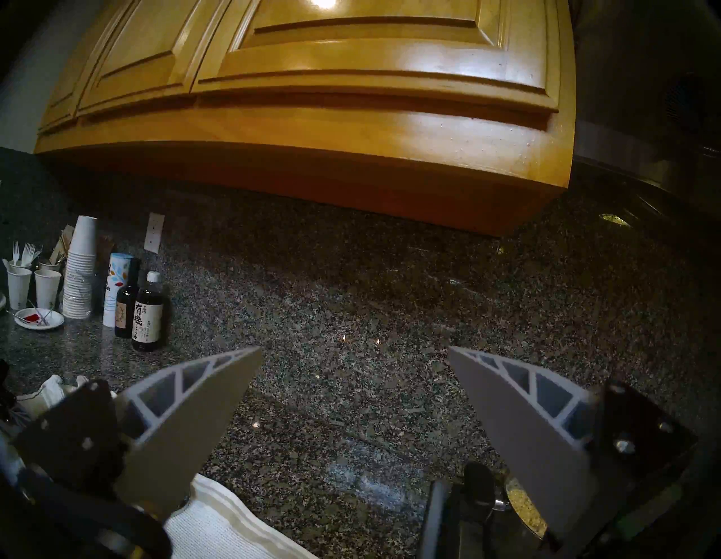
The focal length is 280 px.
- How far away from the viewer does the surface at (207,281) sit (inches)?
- 26 in.
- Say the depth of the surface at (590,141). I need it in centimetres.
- 37 cm.
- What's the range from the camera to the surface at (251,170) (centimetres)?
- 55 cm.
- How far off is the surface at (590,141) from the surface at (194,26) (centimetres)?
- 63 cm.
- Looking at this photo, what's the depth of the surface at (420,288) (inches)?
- 20 in.
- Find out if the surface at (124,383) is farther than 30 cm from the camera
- Yes.
